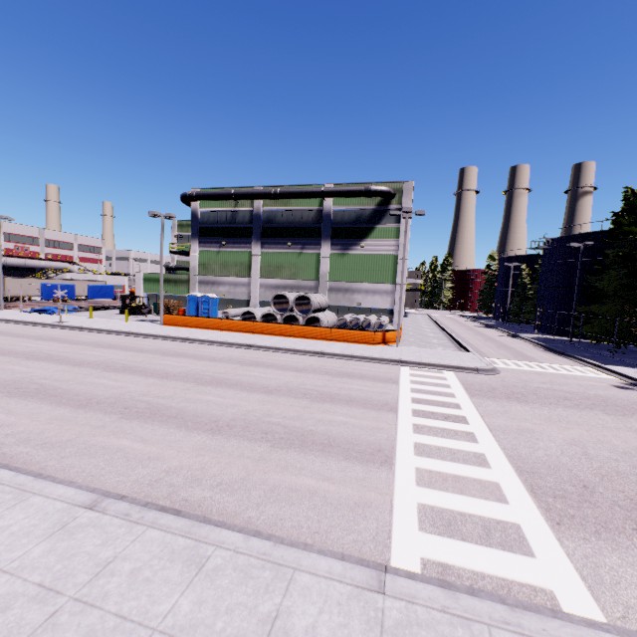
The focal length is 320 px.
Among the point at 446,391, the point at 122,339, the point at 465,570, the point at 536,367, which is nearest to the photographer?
the point at 465,570

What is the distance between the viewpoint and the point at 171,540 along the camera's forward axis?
16.1ft

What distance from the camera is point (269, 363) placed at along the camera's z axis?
58.1ft

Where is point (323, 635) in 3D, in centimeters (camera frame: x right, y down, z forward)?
(6, 367, 369)

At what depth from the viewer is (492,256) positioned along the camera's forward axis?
70.8 meters

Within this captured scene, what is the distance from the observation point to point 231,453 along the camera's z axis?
808 cm

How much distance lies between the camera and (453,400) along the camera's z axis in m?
13.1

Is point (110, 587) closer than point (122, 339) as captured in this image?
Yes

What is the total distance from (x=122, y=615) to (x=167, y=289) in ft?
131

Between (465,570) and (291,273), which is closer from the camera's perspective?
(465,570)

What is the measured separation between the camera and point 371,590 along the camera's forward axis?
427 centimetres

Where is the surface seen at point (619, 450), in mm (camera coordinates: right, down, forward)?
(8870, 3885, 9383)

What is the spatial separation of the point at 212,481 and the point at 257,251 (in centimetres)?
3114

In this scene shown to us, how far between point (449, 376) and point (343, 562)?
14.0 meters

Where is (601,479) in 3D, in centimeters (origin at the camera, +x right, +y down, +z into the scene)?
(692, 393, 778)

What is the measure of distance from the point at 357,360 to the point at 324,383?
18.0 ft

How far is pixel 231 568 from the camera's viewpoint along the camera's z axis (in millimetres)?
4488

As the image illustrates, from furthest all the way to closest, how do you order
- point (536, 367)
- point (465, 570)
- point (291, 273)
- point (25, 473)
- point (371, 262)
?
point (291, 273), point (371, 262), point (536, 367), point (25, 473), point (465, 570)

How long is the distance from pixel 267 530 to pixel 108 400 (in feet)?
28.1

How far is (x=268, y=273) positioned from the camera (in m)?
35.8

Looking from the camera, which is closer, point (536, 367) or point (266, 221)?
point (536, 367)

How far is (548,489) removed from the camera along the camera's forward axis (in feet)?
23.8

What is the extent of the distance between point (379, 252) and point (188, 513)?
29786 millimetres
